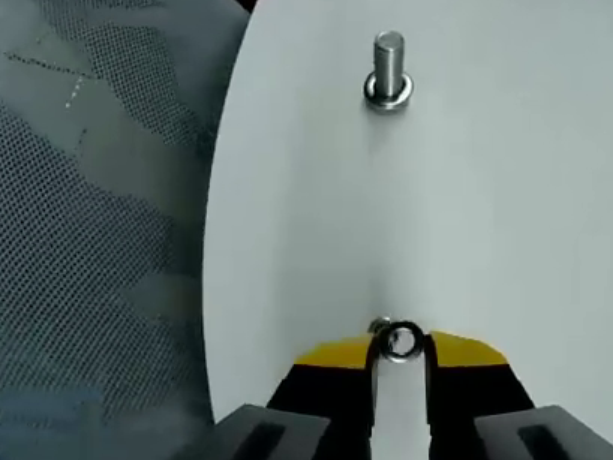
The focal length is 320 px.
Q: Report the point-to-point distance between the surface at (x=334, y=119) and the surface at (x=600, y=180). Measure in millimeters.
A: ~228 mm
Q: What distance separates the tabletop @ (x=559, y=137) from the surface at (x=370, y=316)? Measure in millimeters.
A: Around 208 mm.
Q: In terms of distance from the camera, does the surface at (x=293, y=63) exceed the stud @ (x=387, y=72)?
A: yes
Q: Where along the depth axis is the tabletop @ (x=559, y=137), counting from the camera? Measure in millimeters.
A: The camera is 187 mm from the tabletop @ (x=559, y=137).
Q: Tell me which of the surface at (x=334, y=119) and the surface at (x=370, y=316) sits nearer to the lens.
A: The surface at (x=370, y=316) sits closer.
